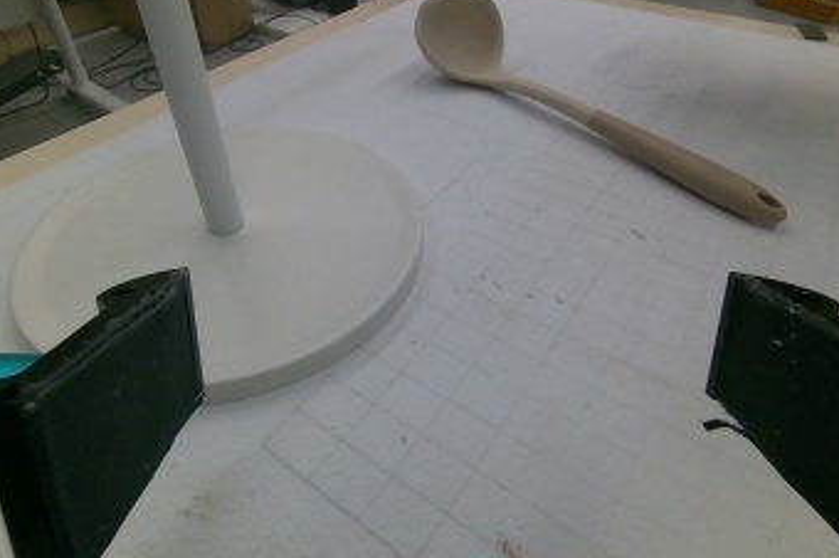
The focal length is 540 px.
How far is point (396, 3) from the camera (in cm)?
60.7
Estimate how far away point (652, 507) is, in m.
0.19
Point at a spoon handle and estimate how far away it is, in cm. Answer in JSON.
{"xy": [694, 171], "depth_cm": 31.9}
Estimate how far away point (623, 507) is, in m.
0.19
